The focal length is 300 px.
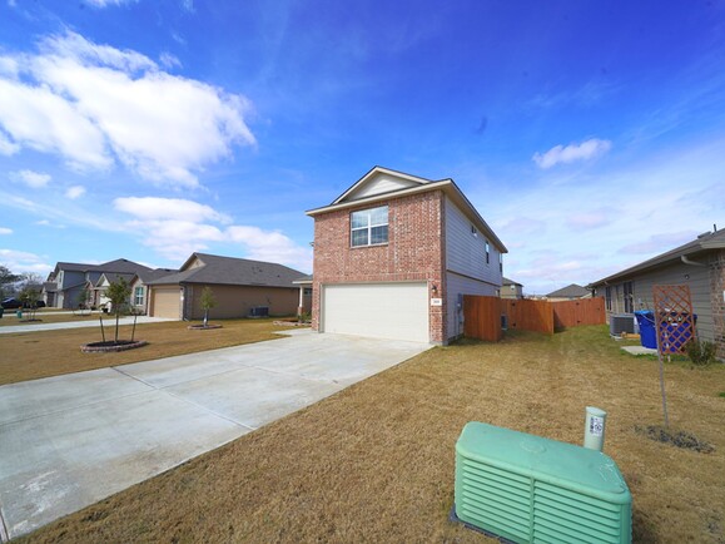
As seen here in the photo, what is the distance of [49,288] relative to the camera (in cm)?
4887

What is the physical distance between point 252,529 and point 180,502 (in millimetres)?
826

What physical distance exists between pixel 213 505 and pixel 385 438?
199cm

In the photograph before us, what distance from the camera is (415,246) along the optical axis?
37.0 feet

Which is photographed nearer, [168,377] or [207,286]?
[168,377]

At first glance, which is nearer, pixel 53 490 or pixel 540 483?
pixel 540 483

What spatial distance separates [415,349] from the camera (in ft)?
32.4

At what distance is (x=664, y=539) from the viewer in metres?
2.31

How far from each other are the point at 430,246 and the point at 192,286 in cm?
1949

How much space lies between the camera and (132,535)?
239cm

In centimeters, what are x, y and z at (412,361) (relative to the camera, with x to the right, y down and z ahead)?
(135, 241, 815)

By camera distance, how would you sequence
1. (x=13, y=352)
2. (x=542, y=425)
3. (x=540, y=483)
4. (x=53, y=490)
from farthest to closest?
(x=13, y=352) > (x=542, y=425) > (x=53, y=490) > (x=540, y=483)

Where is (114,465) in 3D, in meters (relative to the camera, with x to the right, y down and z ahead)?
(-2.69, 2.10, 3.33)

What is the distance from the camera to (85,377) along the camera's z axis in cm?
672

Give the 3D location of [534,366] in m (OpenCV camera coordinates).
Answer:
(4.52, 2.49, 7.95)

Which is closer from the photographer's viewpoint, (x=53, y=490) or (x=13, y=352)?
(x=53, y=490)

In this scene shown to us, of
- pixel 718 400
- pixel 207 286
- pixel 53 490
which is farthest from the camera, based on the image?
pixel 207 286

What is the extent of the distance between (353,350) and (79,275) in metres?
51.6

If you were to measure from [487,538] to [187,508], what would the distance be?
2.53 meters

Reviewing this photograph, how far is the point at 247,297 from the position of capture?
85.8ft

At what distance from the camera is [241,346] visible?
34.2ft

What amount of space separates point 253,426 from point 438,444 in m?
2.49

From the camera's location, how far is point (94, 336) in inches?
537
